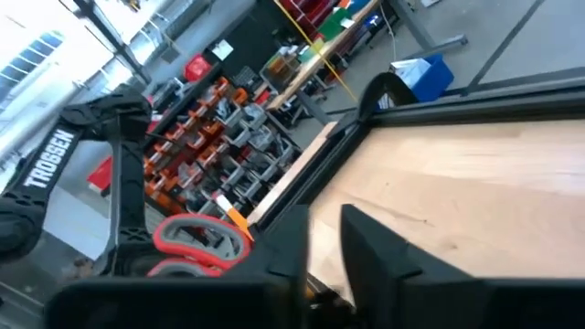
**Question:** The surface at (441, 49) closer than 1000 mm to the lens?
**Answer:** Nope

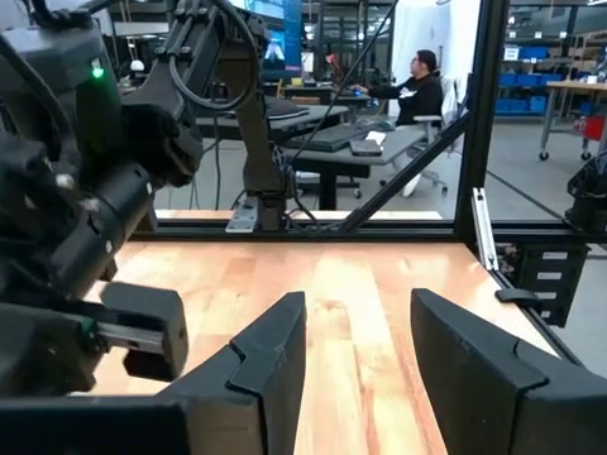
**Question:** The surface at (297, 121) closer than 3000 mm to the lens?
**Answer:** Yep

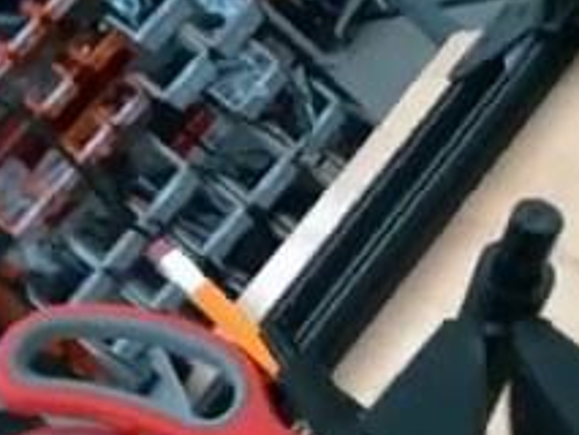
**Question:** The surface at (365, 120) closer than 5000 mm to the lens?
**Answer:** Yep

